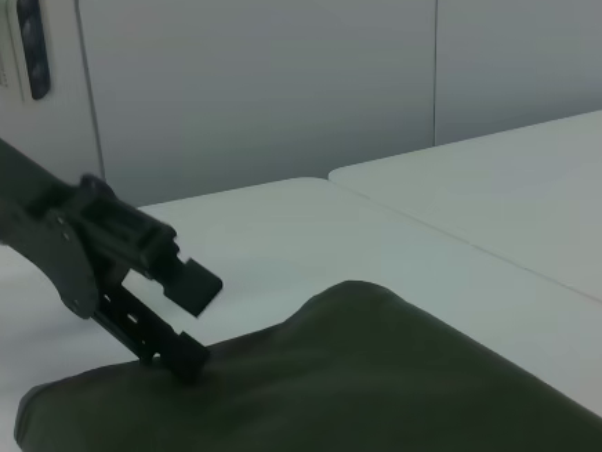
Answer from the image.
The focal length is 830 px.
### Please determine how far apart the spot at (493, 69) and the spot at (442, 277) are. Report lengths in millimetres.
503 mm

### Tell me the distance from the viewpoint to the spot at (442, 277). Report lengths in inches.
24 in

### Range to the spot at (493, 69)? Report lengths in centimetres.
104 cm

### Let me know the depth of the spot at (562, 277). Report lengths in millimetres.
593 mm

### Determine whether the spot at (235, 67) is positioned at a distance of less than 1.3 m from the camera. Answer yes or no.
yes

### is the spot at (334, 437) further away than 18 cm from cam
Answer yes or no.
yes

